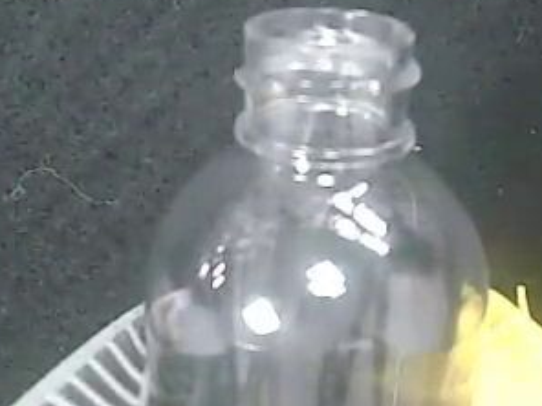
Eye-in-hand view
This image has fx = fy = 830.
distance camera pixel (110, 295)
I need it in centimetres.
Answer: Maybe 17.3 cm.
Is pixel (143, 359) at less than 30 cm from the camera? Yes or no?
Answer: yes
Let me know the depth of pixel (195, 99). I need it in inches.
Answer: I'd say 6.4 in.
